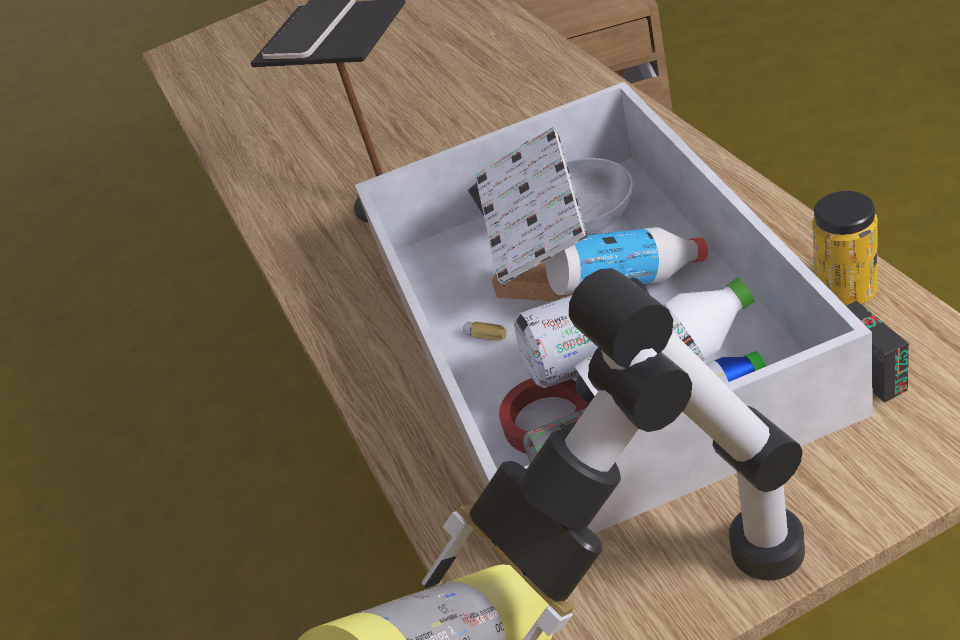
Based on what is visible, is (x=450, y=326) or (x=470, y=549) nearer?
(x=470, y=549)

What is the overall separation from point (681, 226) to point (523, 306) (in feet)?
0.785

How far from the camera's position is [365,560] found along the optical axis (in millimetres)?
2023

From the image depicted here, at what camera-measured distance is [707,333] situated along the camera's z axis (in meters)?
1.090

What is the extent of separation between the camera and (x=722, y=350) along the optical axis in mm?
1278

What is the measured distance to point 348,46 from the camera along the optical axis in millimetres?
1437

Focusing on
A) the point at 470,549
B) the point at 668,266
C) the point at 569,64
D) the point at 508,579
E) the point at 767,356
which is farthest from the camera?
the point at 569,64

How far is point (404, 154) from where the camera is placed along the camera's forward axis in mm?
1767

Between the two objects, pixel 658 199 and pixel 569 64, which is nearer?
pixel 658 199

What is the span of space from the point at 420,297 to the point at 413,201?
0.476 feet

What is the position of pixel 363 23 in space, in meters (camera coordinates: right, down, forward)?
(-0.155, -0.394, 1.478)

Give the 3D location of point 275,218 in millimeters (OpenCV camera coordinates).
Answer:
(-315, -157, 1715)

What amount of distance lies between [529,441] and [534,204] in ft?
1.079

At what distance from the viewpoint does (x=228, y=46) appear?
2.233 m

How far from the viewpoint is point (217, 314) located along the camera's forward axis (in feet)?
8.834

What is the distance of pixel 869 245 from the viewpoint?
1.227 m

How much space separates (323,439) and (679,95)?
1361 mm
